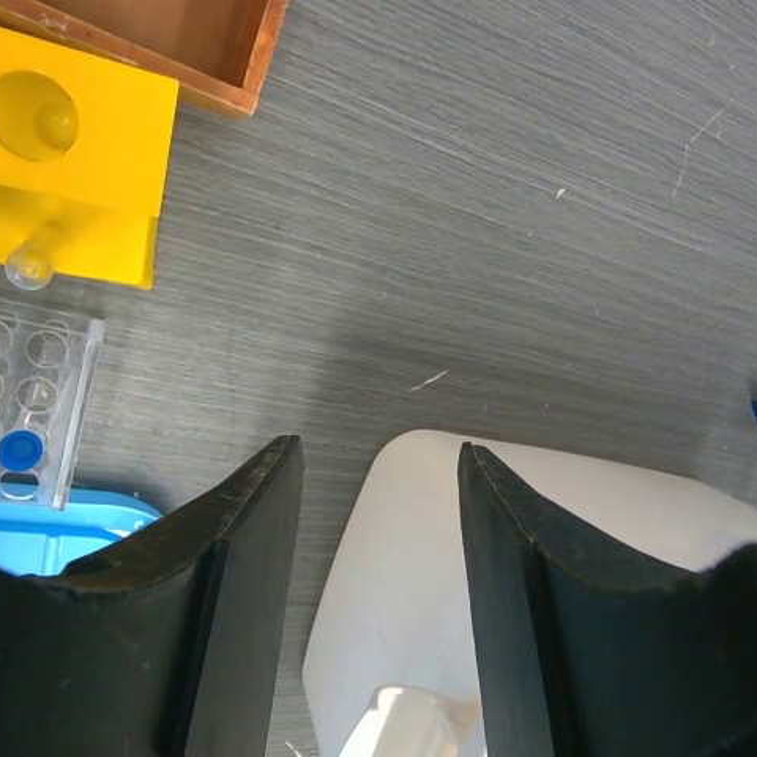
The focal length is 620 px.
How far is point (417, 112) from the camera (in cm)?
28.9
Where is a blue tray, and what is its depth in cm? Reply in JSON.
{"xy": [19, 536], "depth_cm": 27.8}
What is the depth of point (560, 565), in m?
0.07
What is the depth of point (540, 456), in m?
0.36
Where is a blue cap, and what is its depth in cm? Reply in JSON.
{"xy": [19, 450], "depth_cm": 19.6}
